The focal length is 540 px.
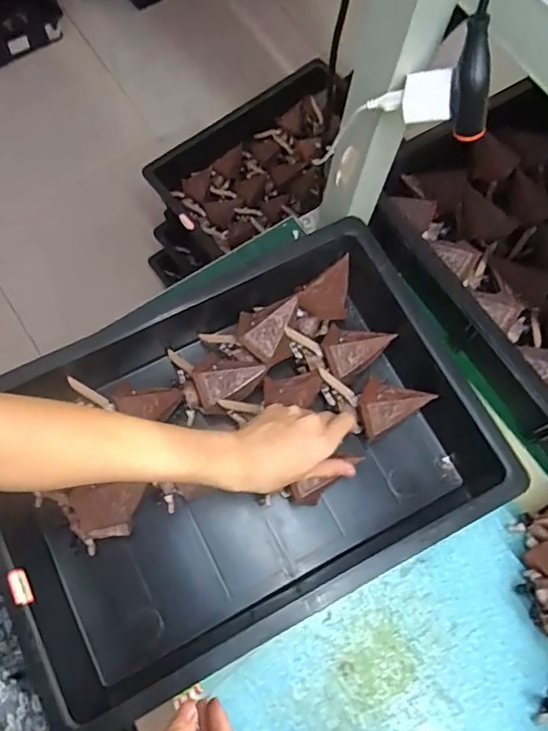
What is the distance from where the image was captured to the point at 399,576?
54.1cm

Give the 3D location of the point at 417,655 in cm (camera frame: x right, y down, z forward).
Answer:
(13.8, 28.2, 52.0)

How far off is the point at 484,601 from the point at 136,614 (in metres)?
0.343

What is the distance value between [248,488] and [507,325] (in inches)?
13.66

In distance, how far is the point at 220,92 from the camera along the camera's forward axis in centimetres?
163.2

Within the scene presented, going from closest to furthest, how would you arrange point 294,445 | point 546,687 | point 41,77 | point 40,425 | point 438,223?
point 40,425 < point 294,445 < point 546,687 < point 438,223 < point 41,77

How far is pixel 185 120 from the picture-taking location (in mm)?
1624

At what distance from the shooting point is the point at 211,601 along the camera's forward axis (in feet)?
1.704

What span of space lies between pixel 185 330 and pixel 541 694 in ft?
1.636

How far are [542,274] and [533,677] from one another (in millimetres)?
416

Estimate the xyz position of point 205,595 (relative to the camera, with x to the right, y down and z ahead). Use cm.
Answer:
(-6.7, 22.7, 52.1)

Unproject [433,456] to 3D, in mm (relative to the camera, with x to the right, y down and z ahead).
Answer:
(168, 97, 572)

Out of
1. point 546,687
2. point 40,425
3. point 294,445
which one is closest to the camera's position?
point 40,425

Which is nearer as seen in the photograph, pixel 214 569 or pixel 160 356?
pixel 214 569

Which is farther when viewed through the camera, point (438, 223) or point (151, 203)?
point (151, 203)

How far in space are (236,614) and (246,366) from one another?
24.2 centimetres

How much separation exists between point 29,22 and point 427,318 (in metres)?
1.495

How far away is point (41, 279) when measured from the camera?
1535mm

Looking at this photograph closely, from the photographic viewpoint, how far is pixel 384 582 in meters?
0.539

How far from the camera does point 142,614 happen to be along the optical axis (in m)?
0.511

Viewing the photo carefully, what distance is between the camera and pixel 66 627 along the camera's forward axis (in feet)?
1.625

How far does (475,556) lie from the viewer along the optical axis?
54.9cm

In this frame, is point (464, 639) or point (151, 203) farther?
point (151, 203)
